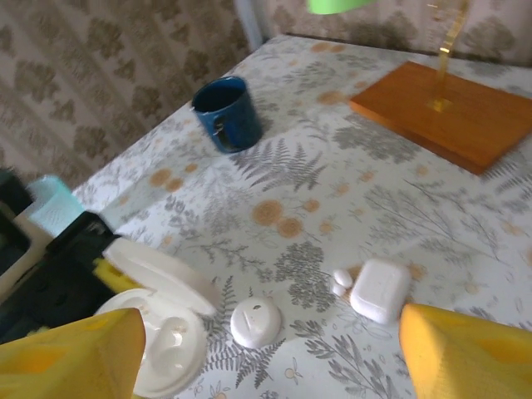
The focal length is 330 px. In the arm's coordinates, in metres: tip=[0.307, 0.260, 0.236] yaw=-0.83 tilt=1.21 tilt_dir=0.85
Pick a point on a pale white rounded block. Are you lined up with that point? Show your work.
Pale white rounded block: at (379, 293)
Where the gripper would land if lowered straight down: below the picture
Error right in the picture ≈ 0.045 m
Error up in the picture ≈ 0.098 m
Picture right, in the arm's axes = (cos(yaw), sin(yaw)) = (cos(-0.83), sin(-0.83)) = (0.675, -0.738)
Picture up, in the arm's axes = (-sin(yaw), cos(yaw)) = (0.738, 0.675)
Move = error right × picture right + error up × picture up = 0.045 × (0.675, -0.738) + 0.098 × (0.738, 0.675) = (0.103, 0.033) m
Target = tip + move = (0.307, 0.260) + (0.103, 0.033) = (0.410, 0.293) m
Length of the move = √(0.103² + 0.033²) = 0.108 m
Lined up (within 0.02 m)? 0.108 ≥ 0.02, so no
